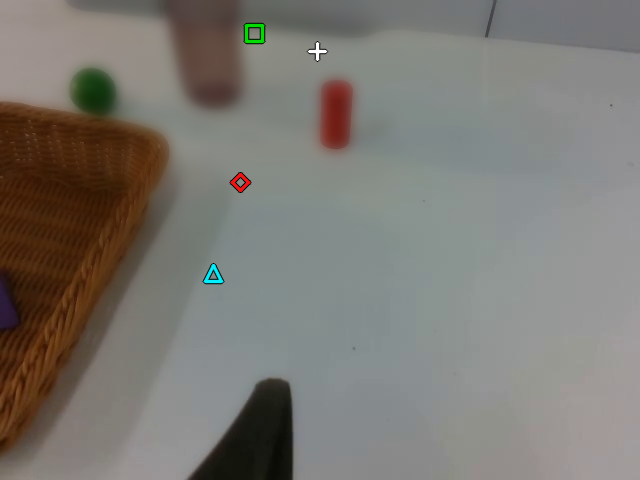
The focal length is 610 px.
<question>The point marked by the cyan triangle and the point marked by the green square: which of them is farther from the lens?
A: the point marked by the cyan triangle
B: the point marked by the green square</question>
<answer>B: the point marked by the green square</answer>
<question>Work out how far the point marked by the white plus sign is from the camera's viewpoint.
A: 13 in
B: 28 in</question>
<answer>B: 28 in</answer>
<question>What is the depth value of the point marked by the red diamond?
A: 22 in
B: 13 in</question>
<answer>A: 22 in</answer>
